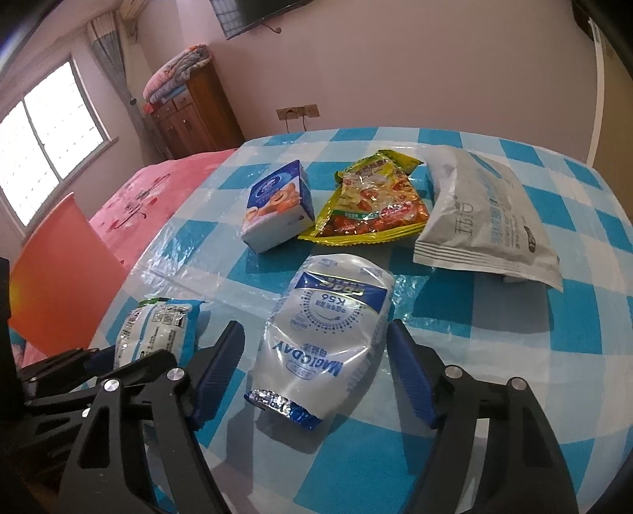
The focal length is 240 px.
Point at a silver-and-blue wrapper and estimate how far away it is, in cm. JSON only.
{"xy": [328, 340], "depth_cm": 10.5}
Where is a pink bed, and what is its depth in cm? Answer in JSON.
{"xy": [150, 194], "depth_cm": 72.9}
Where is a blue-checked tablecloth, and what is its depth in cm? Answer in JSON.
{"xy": [514, 316], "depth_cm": 10.5}
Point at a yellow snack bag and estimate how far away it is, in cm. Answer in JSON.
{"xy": [372, 202], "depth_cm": 16.5}
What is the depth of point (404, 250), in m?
0.155
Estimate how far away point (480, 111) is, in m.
0.838
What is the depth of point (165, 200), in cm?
62.4
